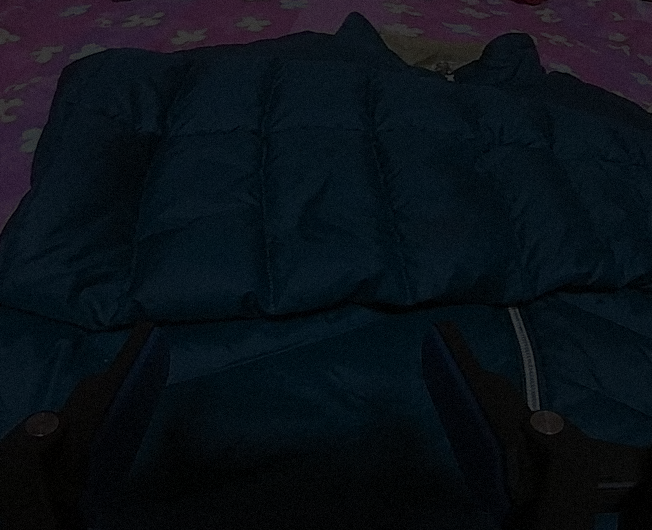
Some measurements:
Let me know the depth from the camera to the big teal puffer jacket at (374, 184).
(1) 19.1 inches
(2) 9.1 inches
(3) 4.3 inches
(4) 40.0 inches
(2) 9.1 inches
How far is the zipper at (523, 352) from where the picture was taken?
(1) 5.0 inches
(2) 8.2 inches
(2) 8.2 inches
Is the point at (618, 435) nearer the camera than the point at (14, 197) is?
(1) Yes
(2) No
(1) Yes
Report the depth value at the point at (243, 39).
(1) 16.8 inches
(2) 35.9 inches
(1) 16.8 inches
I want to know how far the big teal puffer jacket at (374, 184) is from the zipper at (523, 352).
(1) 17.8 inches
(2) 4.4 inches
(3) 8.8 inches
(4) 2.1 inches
(2) 4.4 inches
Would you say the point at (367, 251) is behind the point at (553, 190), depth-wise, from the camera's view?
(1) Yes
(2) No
(2) No
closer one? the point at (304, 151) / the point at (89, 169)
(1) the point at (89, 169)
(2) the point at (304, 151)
(1) the point at (89, 169)
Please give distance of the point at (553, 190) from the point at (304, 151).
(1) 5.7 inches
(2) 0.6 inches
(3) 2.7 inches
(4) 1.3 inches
(1) 5.7 inches
